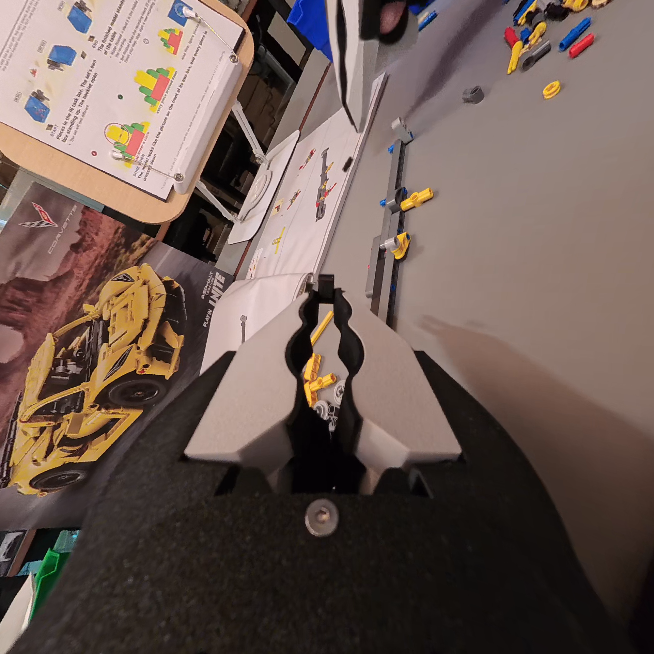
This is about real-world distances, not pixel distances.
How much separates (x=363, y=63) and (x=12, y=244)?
0.415 metres

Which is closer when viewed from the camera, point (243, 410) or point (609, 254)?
point (243, 410)

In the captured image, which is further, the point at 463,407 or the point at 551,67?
the point at 551,67

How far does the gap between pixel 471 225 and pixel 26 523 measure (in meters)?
0.527

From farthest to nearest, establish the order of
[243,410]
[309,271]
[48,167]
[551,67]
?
[48,167], [309,271], [551,67], [243,410]

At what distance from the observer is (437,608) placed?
0.040 meters

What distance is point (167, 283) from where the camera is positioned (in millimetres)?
410

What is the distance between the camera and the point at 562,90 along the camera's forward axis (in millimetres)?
158

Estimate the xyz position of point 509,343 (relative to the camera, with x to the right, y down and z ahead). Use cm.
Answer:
(8.8, 0.8, 13.3)

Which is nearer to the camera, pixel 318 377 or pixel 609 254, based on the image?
pixel 609 254

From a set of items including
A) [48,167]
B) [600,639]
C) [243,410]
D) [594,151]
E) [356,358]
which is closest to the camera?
[600,639]

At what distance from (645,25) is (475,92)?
8.4 centimetres

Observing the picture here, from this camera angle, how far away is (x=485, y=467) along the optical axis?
6.2 centimetres

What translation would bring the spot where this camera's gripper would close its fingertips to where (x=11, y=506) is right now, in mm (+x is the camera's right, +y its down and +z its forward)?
(-345, 211, 147)

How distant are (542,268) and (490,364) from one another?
5.3 cm

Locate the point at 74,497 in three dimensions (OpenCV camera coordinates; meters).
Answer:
(-0.305, 0.206, 0.331)

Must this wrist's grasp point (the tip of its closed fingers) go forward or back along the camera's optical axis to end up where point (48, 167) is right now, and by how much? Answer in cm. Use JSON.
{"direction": "forward", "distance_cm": 21.0}

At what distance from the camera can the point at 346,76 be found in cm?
22.0

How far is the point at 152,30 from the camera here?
1.247ft

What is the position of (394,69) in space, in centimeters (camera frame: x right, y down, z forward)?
(7.8, -29.6, 31.6)

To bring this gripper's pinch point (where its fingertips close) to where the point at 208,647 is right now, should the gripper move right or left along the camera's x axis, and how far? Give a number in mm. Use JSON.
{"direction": "left", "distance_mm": 16}

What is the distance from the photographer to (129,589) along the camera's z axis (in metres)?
0.041

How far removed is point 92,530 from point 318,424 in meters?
0.153

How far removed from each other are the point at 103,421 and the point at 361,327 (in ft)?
1.335

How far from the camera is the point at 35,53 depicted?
1.156ft

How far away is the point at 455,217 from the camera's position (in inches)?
7.16

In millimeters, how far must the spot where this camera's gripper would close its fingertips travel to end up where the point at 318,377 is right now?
84
